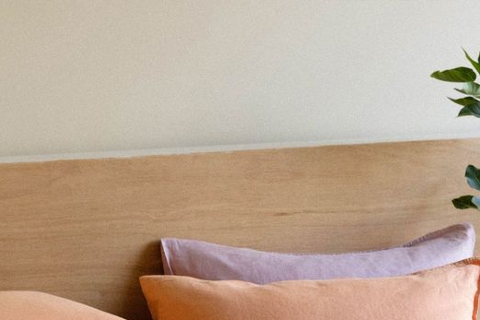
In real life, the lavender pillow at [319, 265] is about 0.68 m long.
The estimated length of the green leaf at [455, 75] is 0.10 m.
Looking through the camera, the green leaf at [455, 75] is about 3.05 m away.
